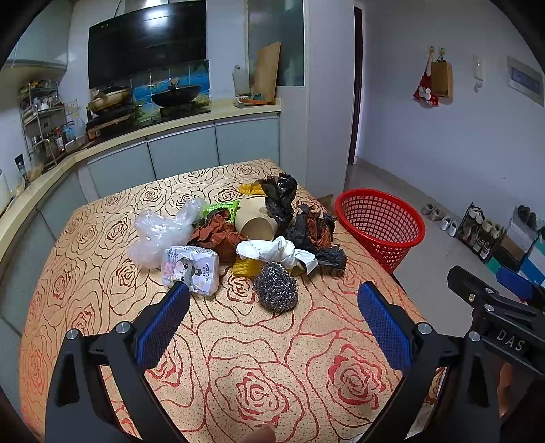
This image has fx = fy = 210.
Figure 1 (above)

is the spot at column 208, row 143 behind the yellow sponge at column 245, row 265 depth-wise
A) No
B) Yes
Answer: B
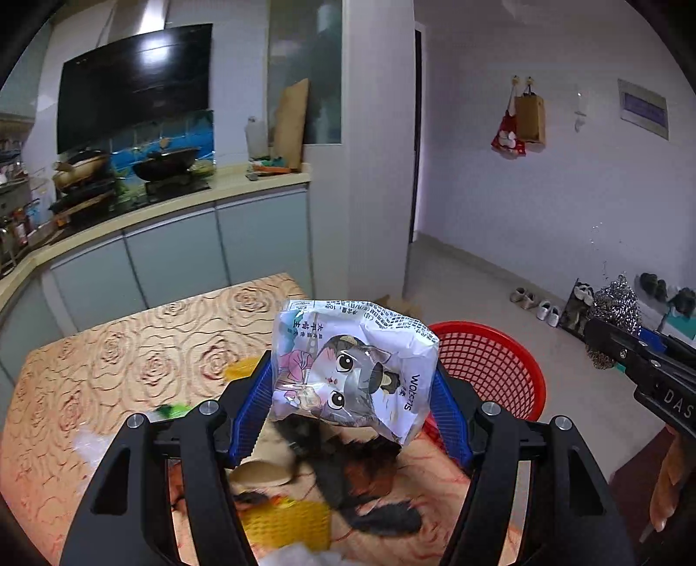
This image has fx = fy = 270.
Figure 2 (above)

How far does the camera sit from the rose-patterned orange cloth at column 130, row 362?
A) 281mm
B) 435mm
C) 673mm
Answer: A
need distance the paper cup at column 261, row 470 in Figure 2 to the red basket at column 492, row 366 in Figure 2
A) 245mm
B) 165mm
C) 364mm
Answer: C
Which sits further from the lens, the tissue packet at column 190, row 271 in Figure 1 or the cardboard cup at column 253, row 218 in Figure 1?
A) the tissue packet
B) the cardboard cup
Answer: B
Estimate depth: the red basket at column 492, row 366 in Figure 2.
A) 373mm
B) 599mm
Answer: A
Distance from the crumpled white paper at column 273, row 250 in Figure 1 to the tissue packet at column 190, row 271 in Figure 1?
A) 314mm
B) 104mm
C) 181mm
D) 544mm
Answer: B
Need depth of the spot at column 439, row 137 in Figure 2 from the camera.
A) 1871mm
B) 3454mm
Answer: A
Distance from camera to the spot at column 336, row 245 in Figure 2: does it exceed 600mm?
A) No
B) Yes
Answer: B
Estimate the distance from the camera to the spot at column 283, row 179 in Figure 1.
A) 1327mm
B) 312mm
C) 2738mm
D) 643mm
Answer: B
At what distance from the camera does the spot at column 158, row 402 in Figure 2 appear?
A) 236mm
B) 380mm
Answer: A
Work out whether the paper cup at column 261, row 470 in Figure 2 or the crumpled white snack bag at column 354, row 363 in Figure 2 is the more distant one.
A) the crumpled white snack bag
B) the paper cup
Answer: B
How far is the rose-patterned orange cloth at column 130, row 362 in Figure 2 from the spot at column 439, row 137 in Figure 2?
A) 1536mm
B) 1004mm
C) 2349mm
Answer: C
